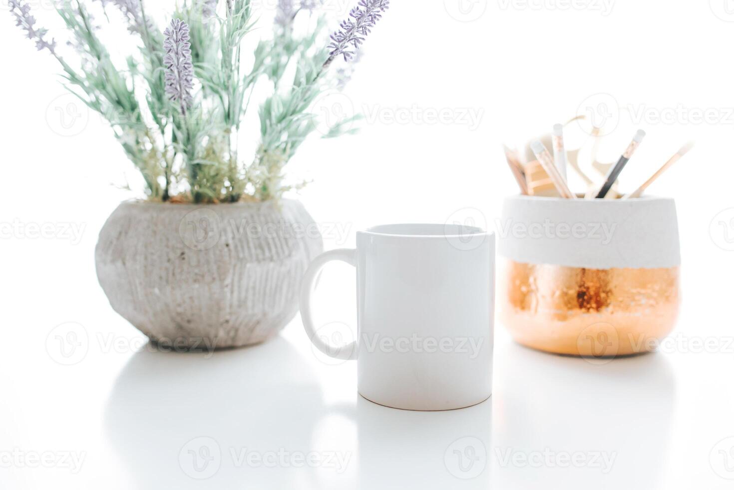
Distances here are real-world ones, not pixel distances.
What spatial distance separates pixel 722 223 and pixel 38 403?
2.87ft

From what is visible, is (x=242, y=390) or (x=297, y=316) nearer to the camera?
(x=242, y=390)

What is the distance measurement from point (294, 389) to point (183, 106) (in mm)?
285

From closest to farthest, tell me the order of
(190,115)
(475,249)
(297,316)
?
(475,249) → (190,115) → (297,316)

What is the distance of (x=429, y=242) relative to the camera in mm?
447

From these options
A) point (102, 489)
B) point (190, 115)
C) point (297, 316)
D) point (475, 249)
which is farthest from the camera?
point (297, 316)

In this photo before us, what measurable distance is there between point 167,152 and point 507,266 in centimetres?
37

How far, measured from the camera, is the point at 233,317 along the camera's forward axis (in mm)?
585

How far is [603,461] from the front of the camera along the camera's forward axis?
0.39m

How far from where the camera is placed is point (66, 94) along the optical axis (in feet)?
2.36

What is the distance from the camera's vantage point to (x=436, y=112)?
882 millimetres

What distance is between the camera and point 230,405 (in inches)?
19.0

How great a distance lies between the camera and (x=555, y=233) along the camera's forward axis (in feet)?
1.89

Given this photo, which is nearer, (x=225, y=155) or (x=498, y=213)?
(x=225, y=155)

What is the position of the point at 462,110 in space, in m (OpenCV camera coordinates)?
(0.15, -0.21, 0.88)

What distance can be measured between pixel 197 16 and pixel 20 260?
580 mm

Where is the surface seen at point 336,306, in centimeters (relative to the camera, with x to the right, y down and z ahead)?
(-4, 9, 84)

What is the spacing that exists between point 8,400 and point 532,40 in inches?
31.9

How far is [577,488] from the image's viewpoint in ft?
1.17

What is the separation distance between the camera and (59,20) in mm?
620

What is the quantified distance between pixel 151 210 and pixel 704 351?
61cm

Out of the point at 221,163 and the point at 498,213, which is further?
the point at 498,213

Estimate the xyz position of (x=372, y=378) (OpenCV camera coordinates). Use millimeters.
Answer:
(5, 110, 477)
